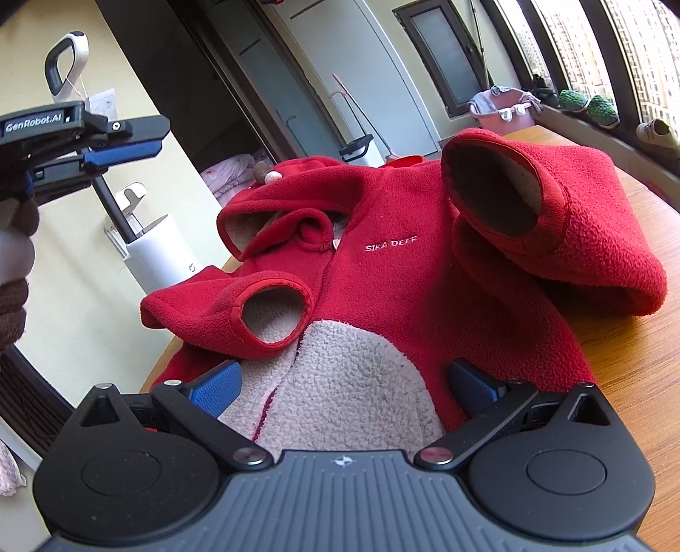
closer to viewer the spot at (347, 45) vs the spot at (346, 478):
the spot at (346, 478)
camera range to the spot at (430, 135):
2.25 m
the spot at (438, 87) distance to camera:
2.01 m
the spot at (408, 170) / the spot at (438, 87) distance:
2.31 m
depth reading for the spot at (482, 94):
1.76 m
